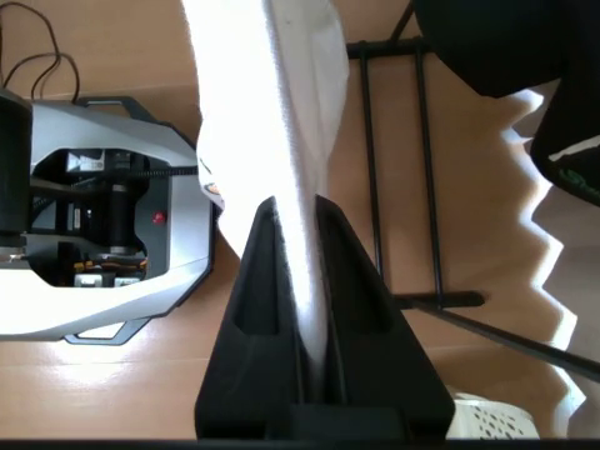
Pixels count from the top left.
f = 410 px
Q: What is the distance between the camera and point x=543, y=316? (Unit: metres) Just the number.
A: 1.125
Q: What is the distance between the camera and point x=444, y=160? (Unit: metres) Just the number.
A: 1.139
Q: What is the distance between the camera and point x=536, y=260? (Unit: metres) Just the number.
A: 1.131
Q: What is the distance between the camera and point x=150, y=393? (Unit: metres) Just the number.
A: 1.098
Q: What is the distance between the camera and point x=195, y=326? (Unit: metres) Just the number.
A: 1.114
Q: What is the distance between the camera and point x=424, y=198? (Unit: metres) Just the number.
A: 1.141
